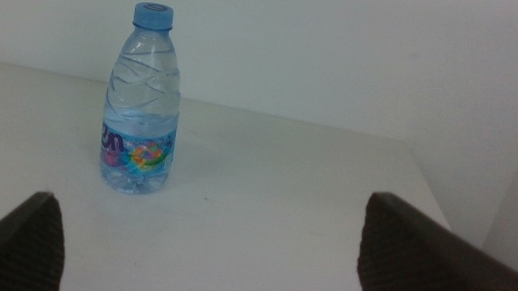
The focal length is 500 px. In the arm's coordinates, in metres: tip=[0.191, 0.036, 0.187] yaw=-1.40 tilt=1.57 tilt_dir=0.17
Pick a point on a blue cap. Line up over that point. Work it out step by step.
Blue cap: pixel (153, 13)
Going straight down, the gripper lands: below the picture
Offset right in the picture ≈ -0.035 m
Offset up in the picture ≈ 0.302 m
Picture right, in the arm's axes = (cos(yaw), sin(yaw)) = (cos(-1.40), sin(-1.40)) = (0.170, -0.985)
Picture up, in the arm's axes = (-sin(yaw), cos(yaw)) = (0.985, 0.170)
Move = offset right · picture right + offset up · picture up = -0.035 · (0.170, -0.985) + 0.302 · (0.985, 0.170) = (0.292, 0.086) m
New position = tip + move = (0.191, 0.036) + (0.292, 0.086) = (0.483, 0.122) m
Distance to move = √(0.292² + 0.086²) = 0.304 m
Lined up already (within 0.02 m)? 0.304 ≥ 0.02, so no
